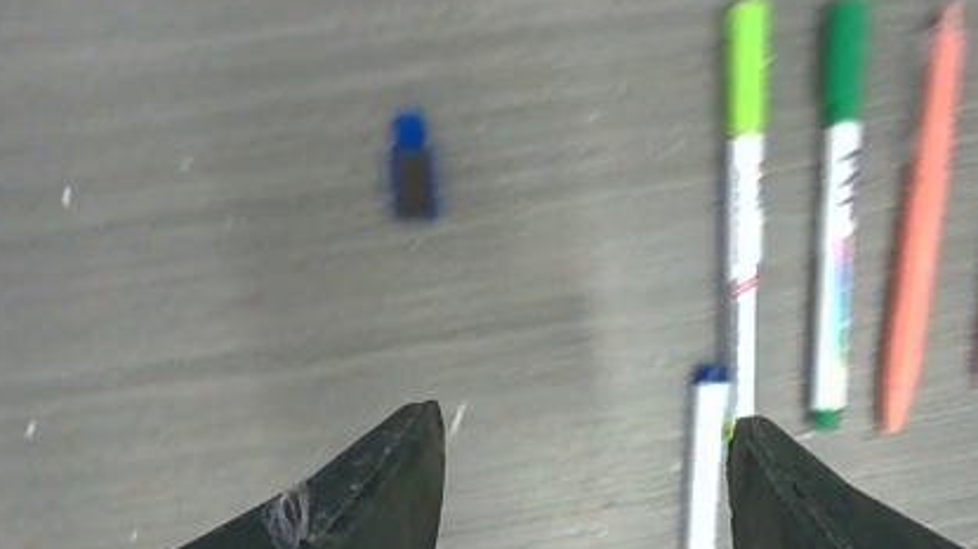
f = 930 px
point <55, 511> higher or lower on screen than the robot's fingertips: Lower.
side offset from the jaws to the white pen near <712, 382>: 4 cm to the right.
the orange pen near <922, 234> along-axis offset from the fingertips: 13 cm.
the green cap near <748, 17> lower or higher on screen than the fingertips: Higher.
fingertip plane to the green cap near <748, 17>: 17 cm.
